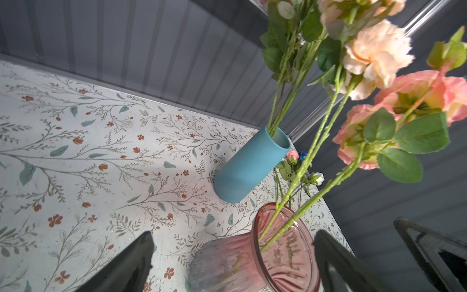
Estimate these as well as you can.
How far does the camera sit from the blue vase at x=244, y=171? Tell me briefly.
37.0 cm from the camera.
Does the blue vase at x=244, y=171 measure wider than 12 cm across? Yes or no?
no
